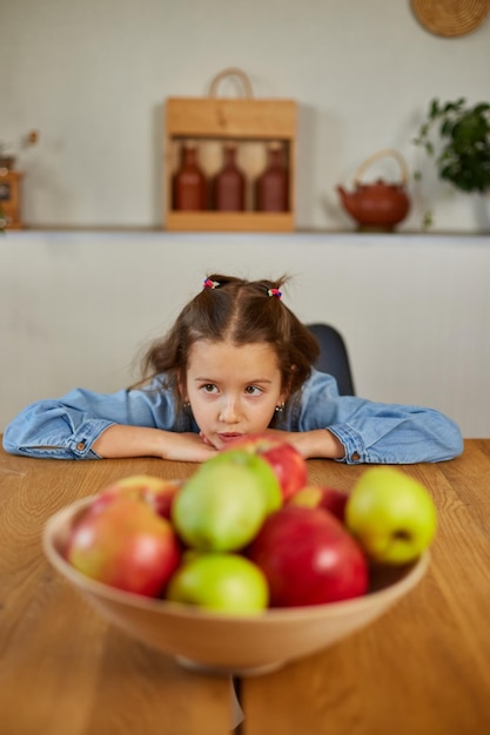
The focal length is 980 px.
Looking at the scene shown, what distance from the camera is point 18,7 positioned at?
351 cm

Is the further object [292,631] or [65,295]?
[65,295]

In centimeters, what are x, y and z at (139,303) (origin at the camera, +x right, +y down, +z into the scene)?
(-37, -22, 338)

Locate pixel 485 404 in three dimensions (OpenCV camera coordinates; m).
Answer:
(0.86, 0.13, 3.49)

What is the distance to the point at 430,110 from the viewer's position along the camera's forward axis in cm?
362

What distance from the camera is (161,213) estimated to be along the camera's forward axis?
145 inches

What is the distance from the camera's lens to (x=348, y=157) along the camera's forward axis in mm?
3670

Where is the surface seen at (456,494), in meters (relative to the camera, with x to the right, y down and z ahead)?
(0.32, 0.19, 1.46)

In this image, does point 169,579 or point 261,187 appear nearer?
point 169,579

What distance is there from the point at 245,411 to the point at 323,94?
223 centimetres

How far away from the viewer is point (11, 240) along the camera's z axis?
10.9 ft

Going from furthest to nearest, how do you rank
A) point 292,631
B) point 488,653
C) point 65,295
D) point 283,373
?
point 65,295, point 283,373, point 488,653, point 292,631

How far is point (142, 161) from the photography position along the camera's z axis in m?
3.63

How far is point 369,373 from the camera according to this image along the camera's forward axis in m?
3.46

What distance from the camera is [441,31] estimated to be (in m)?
3.56

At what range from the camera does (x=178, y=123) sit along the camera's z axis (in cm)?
346

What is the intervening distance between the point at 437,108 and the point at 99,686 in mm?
3069

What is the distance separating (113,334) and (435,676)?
8.56 feet

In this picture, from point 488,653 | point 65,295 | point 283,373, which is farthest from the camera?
point 65,295

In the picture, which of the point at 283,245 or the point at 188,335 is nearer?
the point at 188,335

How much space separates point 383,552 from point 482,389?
2.73 meters

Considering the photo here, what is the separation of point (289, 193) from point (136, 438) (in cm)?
207

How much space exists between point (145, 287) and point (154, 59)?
0.88m
